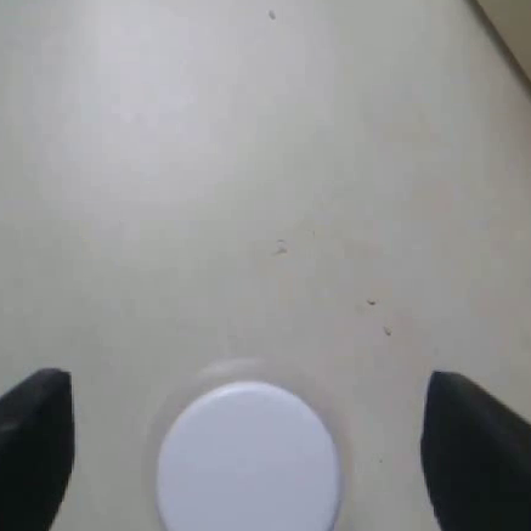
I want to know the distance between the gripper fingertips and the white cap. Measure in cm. About 1.4 cm straight-line.
